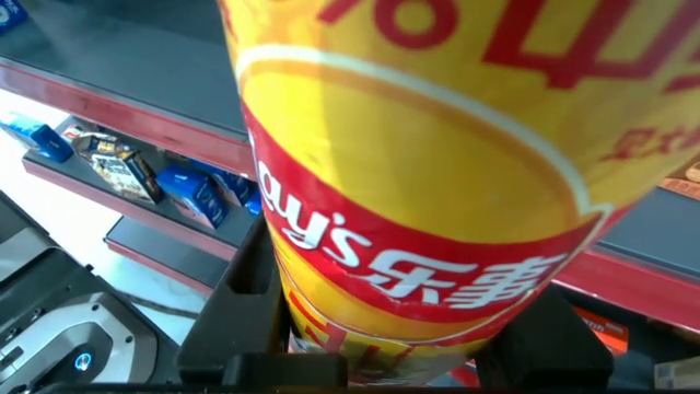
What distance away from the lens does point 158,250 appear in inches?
47.14

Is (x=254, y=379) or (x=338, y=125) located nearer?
(x=338, y=125)

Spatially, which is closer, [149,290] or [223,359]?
[223,359]

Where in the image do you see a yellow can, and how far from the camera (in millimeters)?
[438, 197], 45 millimeters

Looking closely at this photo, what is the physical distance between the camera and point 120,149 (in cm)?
71.0

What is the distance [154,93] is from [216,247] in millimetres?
424

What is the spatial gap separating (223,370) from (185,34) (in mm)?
476

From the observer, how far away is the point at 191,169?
0.683 metres

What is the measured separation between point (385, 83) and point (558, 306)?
7.5 cm

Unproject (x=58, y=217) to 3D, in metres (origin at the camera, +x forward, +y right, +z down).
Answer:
(1.227, -1.012, 0.069)

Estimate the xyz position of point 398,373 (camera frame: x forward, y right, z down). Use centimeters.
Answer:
(8.4, 1.1, 4.2)

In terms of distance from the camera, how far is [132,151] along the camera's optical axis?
2.312 ft

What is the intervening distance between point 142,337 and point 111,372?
4.3 cm

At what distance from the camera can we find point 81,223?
4.135 feet

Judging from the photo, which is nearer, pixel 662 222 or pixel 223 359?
pixel 223 359

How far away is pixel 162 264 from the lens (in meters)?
1.174

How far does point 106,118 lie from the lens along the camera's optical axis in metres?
0.426

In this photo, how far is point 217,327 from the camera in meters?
0.077
